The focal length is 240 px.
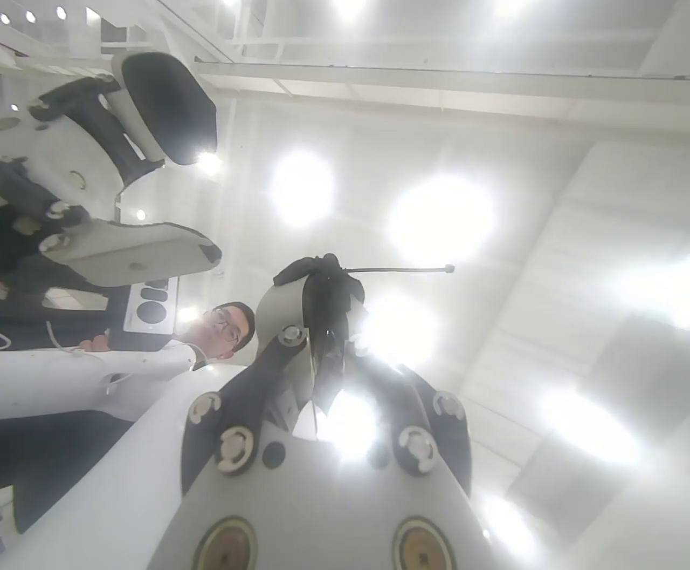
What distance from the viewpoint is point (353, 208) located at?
6258mm

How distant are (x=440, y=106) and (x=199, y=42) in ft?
21.226

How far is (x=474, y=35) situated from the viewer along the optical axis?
4658mm

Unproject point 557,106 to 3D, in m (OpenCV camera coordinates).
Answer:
(4.078, -3.203, 4.347)

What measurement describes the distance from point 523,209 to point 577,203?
35.50 inches

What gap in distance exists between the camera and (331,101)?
20.245 feet

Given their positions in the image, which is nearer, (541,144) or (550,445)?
(541,144)

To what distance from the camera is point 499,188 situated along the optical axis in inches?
200.05

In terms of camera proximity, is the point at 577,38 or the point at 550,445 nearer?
the point at 577,38

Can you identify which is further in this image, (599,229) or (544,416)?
(544,416)

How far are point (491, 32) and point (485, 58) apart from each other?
0.431 m

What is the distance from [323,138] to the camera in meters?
6.356

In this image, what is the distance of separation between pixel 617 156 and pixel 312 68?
21.387 ft

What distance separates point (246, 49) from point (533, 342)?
35.392 ft

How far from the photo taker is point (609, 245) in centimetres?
465.9

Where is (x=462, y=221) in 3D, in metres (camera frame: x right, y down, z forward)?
(2.928, -1.378, 5.372)

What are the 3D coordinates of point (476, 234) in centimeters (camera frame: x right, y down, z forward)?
(319.0, -107.5, 530.6)

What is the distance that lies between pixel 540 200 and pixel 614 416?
187.50 inches

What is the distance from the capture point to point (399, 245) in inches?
233.72

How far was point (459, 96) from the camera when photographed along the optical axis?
191.02 inches

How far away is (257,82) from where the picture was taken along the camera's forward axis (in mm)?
6515
